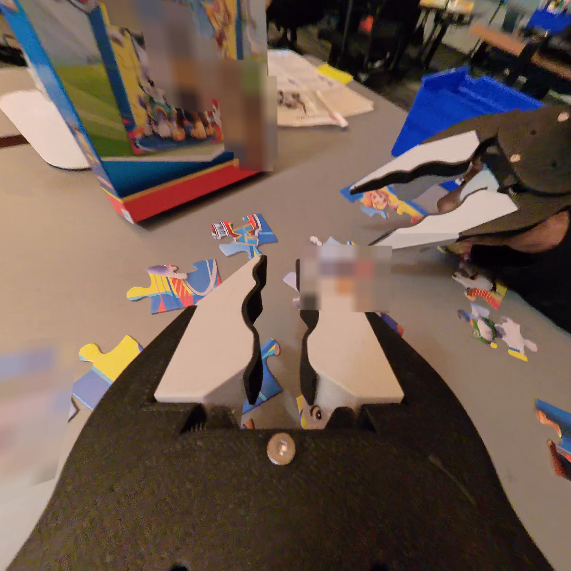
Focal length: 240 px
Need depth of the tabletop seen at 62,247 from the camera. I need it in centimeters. Measured from the camera, the tabletop seen at 62,247 is 20.0 centimeters away.
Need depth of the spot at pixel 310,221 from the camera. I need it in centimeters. Measured from the camera, the spot at pixel 310,221 is 28.3 centimeters away.
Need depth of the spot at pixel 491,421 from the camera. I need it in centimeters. Measured from the camera, the spot at pixel 491,421 is 19.6 centimeters away.
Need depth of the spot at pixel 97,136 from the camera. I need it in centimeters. Measured from the camera, the spot at pixel 97,136 is 16.8 centimeters away.
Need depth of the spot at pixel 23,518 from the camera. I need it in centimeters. Measured from the camera, the spot at pixel 23,518 is 11.9 centimeters away.
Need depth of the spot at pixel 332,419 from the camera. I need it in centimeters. Measured from the camera, the spot at pixel 332,419 is 5.8 centimeters away.
